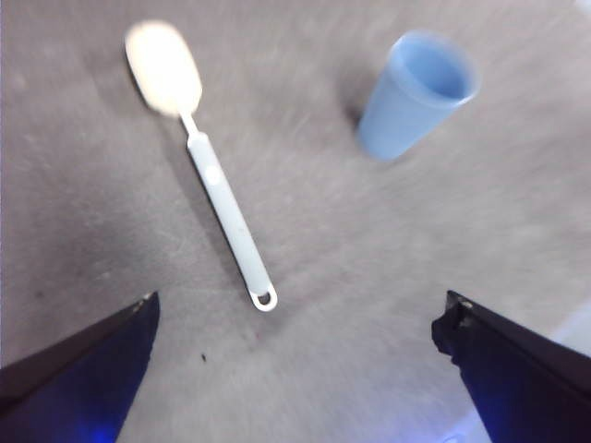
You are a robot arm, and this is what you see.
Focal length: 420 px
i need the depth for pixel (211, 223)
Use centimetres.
36.3 centimetres.

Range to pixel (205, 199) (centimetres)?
37.1 centimetres.

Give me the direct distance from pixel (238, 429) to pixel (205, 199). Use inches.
7.3 inches.

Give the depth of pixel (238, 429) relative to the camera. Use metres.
0.298 metres.

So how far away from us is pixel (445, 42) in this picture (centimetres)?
57.8 centimetres.

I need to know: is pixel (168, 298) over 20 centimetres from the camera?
Yes.

